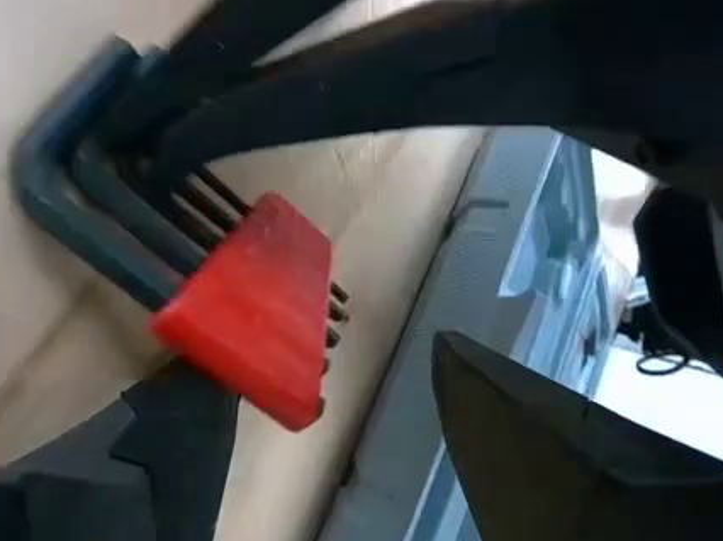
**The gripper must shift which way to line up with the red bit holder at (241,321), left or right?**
Left.

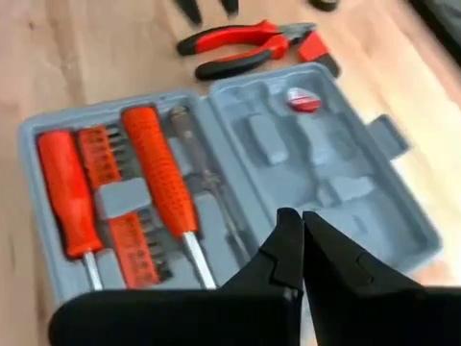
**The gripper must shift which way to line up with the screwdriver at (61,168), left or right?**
Left.

